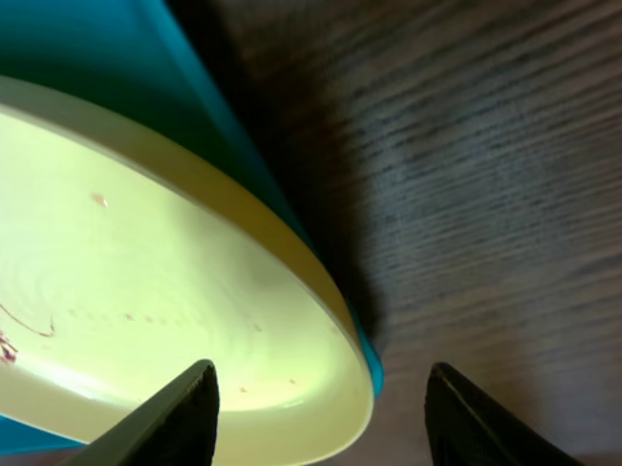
In this image, is the plate at (104, 259) less than 0.06 meters from the tips of the fingers? Return a boolean. -> False
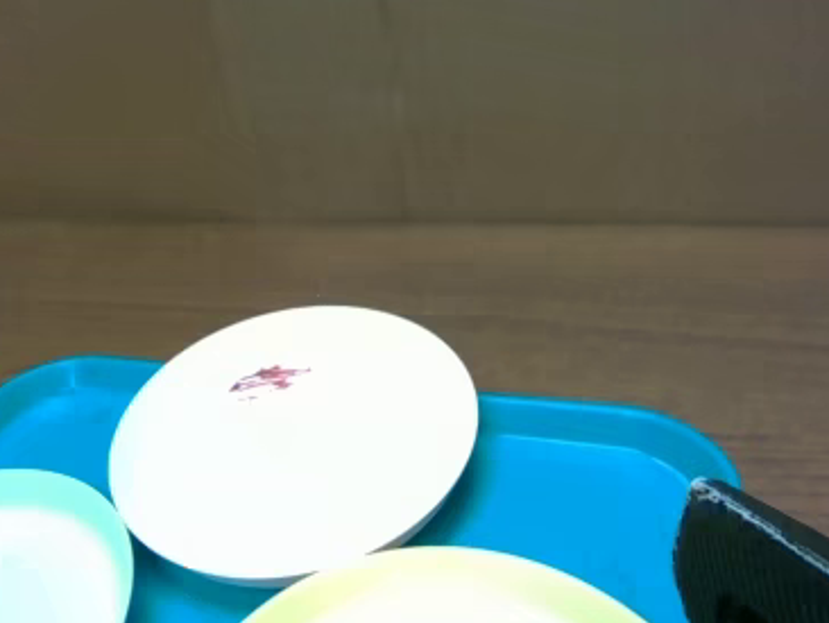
In this image, is the white plate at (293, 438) less than 0.7 meters from the tips of the fingers? Return a boolean. -> True
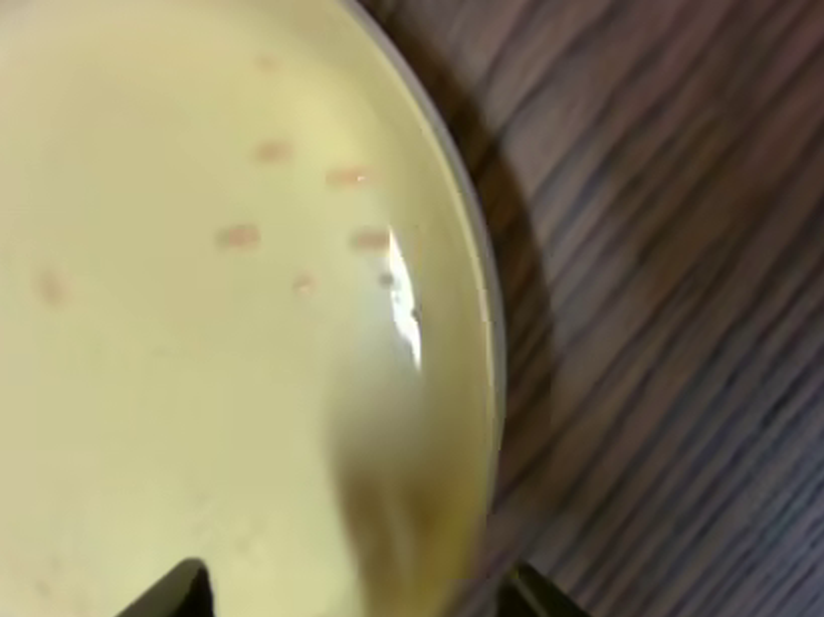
In this image, is the yellow plate at (77, 362) less than 0.05 meters from the tips of the fingers? Return a boolean. -> False
